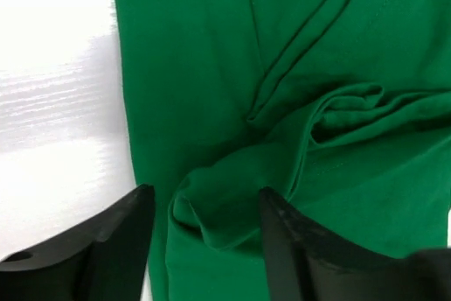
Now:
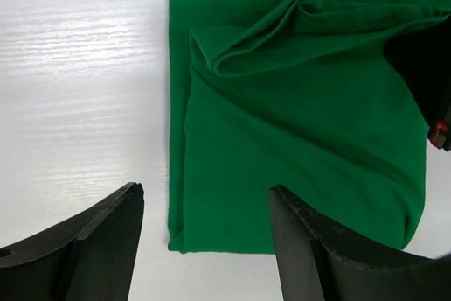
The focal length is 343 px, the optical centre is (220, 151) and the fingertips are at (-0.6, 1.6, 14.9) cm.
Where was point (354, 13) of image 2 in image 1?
[374, 127]
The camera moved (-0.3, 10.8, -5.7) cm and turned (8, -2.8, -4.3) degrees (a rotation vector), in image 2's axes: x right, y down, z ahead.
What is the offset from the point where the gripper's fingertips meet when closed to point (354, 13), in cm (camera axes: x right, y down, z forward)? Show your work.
Match in image 1: (374, 127)
Lens distortion: small
Corrected for the turn = (374, 127) rotated by (-8, 2.8, 4.3) degrees = (395, 188)
Disparity in y = 188 − 13 = 175 px
Pixels from centre = 188 − 151 = 37 px
Depth = (focal length × move down − pixels from centre × move ahead) / disparity = (343 × 10.8 − 37 × (-5.7)) / 175 = (3704.4 − (-210.9)) / 175 = 3915.3 / 175 = 22.4 cm
Right of the camera ≈ 8.8 cm
Down from the camera ≈ -9.1 cm
From the fingertips = (right, down, depth) − fingertips = (8.8, -9.1, 22.4) − (-0.6, 1.6, 14.9) = (9.4, -10.7, 7.5) cm
Between the fingers? no
